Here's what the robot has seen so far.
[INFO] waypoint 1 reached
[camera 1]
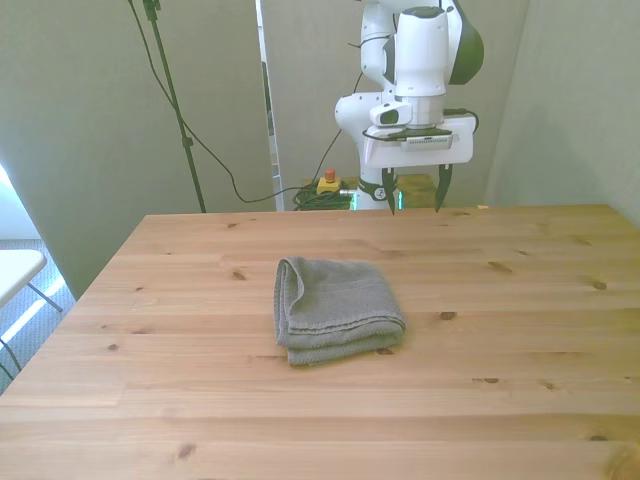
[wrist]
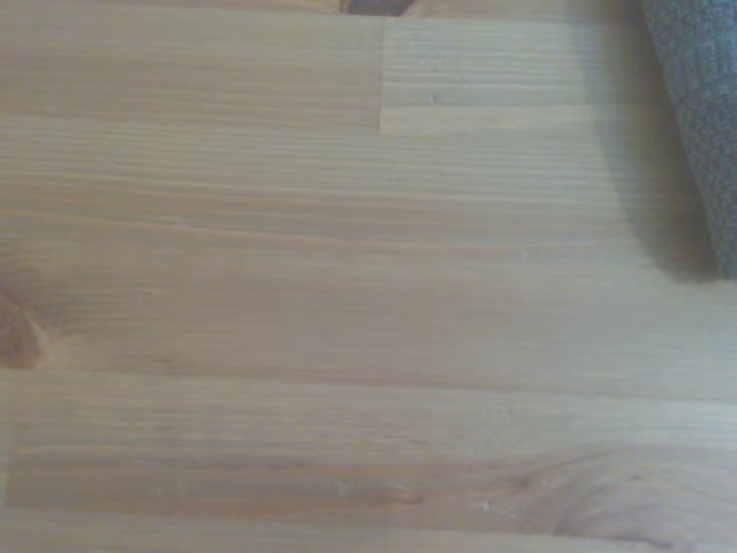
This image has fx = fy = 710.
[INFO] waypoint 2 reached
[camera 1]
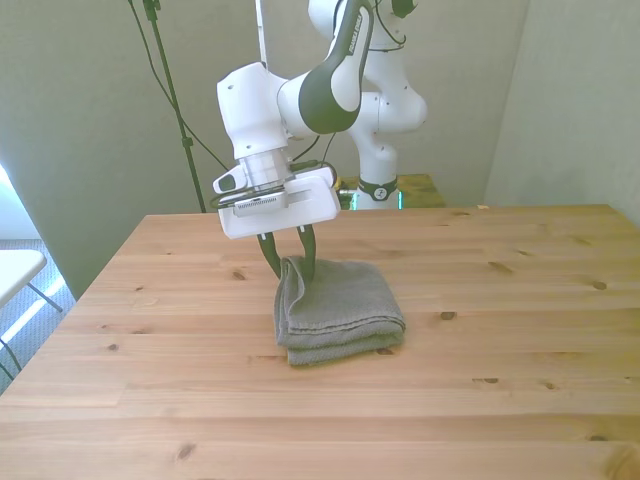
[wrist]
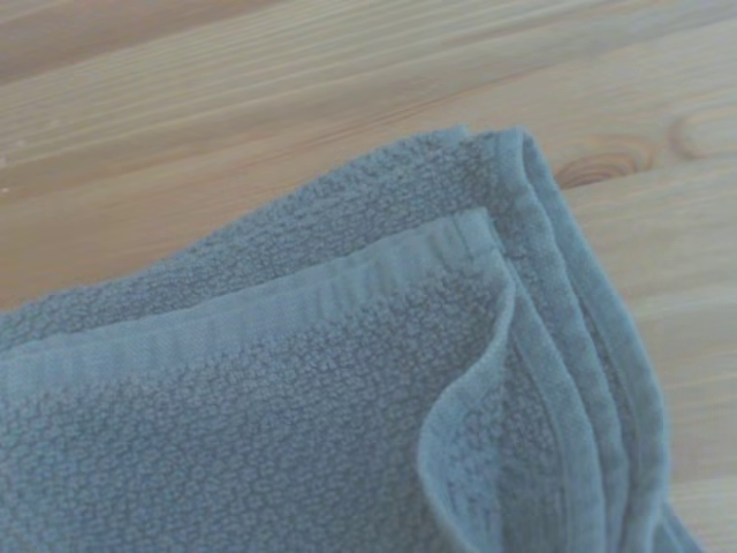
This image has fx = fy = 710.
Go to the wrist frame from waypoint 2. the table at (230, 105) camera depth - 273 mm
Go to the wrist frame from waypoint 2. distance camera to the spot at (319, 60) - 269 mm
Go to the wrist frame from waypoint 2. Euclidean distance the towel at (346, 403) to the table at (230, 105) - 134 mm
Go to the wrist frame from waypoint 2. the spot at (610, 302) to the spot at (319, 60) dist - 141 mm
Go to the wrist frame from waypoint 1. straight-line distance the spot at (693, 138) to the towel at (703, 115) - 8 mm
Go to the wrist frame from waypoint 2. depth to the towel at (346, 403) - 200 mm
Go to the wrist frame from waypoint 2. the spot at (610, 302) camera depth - 206 mm
